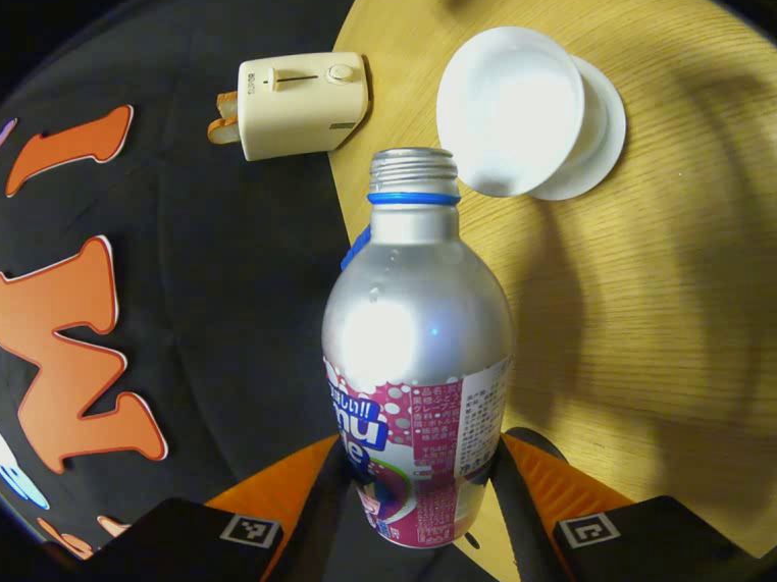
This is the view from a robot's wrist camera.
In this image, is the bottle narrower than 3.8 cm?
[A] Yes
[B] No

B

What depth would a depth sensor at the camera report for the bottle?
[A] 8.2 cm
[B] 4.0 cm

A

